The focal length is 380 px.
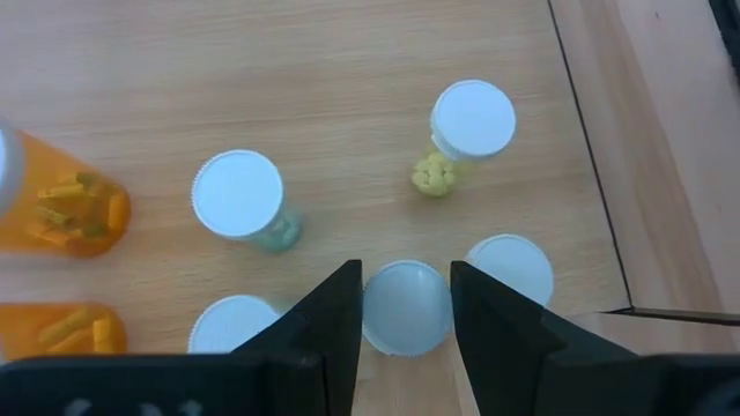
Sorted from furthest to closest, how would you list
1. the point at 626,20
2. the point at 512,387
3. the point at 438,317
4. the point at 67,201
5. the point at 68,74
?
the point at 626,20, the point at 68,74, the point at 67,201, the point at 438,317, the point at 512,387

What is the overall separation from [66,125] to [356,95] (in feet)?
0.44

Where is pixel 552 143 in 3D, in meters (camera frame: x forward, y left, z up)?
(0.186, -0.089, 0.034)

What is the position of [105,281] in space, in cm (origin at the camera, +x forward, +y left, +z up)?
(15.8, 11.4, -3.0)

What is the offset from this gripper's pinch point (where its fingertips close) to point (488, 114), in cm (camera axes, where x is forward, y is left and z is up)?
(1.0, -2.7, 5.0)

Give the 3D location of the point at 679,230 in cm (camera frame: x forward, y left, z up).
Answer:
(22.9, -18.9, -1.2)

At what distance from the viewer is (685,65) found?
0.833ft

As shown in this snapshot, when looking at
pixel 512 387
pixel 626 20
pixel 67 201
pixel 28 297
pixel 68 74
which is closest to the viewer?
pixel 512 387

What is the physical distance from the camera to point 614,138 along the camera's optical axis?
0.24 metres

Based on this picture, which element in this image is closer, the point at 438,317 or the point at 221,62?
the point at 438,317

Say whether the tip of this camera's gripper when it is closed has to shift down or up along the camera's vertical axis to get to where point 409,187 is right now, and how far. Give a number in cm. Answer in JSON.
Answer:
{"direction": "up", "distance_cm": 3.0}

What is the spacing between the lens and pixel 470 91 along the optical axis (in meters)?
0.12

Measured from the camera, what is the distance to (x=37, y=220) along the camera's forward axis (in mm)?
122

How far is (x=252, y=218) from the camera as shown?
4.21 inches

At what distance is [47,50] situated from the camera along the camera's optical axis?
0.583ft

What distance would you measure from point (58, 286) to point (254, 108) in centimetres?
11.4

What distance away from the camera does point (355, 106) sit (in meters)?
0.18

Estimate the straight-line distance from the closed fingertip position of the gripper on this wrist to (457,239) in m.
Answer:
0.07

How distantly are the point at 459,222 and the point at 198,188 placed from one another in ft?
0.37

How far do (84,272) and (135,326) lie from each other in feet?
0.11

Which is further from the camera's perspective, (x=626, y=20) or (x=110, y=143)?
(x=626, y=20)

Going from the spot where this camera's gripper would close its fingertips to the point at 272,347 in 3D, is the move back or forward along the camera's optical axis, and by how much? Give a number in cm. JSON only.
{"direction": "back", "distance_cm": 5.0}

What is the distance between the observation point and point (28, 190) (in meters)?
0.11

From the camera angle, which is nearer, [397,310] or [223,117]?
[397,310]

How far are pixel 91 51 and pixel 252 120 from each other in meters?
0.09

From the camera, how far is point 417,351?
0.10m

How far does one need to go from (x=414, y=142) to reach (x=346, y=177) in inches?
1.47
